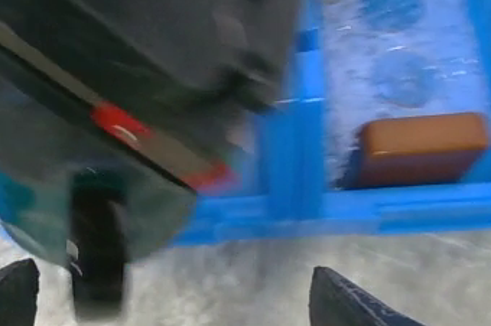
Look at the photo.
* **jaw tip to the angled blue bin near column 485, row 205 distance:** 204 millimetres
